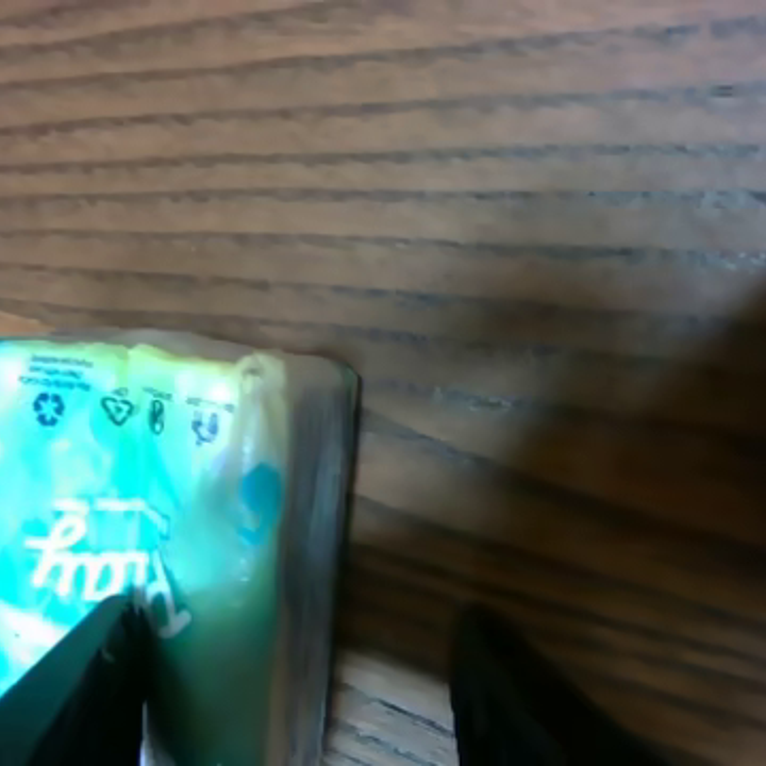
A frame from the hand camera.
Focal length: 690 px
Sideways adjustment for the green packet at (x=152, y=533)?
left 20 millimetres
